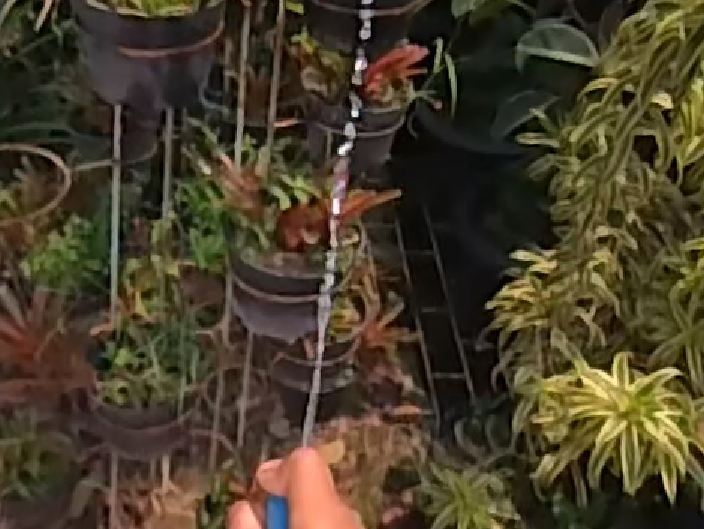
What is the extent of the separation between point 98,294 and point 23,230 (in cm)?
12.6

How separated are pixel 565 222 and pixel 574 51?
1.535ft

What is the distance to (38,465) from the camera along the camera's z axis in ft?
4.289

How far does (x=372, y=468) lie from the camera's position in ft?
6.667

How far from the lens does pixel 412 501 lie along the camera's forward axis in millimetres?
1976

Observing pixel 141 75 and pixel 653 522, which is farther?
pixel 653 522

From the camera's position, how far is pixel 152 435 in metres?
1.140

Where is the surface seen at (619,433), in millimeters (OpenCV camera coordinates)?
(385, 241, 1396)

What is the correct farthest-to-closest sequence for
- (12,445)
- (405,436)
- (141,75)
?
(405,436)
(12,445)
(141,75)

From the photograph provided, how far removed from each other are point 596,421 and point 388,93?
60.2cm

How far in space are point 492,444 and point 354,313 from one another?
1.572 feet

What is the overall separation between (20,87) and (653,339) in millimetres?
1238

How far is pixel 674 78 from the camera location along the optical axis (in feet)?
3.830

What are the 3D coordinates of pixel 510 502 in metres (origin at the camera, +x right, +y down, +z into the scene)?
(0.265, 0.395, 1.641)

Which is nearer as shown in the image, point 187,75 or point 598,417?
point 187,75

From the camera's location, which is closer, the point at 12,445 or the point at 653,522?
the point at 12,445

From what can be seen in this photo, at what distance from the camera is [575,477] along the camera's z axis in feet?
5.514

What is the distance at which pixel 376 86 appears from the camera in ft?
4.063

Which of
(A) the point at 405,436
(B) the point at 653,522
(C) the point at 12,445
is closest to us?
(C) the point at 12,445

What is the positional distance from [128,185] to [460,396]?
1.142m

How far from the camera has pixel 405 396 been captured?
2228mm

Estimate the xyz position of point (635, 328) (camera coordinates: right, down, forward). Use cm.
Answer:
(48.0, 10.8, 162.8)

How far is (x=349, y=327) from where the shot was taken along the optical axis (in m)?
1.295
